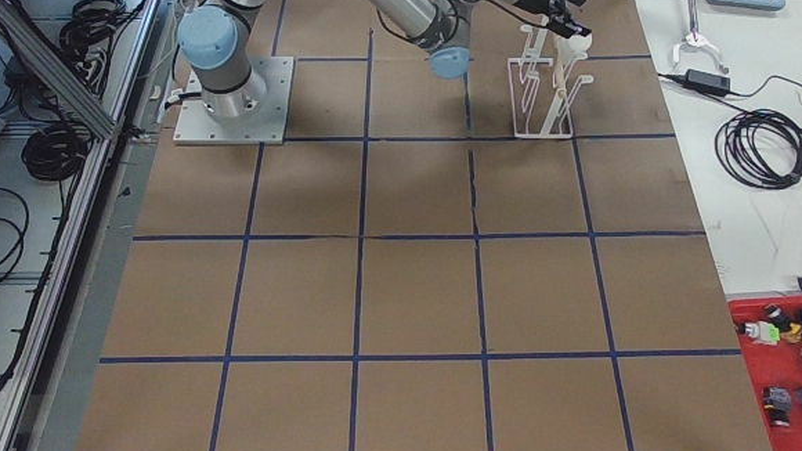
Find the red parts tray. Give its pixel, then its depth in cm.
(801, 349), 99.8 cm
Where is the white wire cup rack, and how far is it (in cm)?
(539, 108), 121.2 cm
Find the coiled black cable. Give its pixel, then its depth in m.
(736, 148), 1.241 m
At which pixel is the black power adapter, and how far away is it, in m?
(705, 80), 1.325 m
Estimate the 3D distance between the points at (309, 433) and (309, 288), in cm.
25.5
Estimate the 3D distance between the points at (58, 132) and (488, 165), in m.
1.73
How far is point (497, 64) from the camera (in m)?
1.29
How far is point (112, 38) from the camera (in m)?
2.20
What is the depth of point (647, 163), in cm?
114.4
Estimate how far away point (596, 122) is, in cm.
119.5
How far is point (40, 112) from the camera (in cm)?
200.1
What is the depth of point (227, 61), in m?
1.06
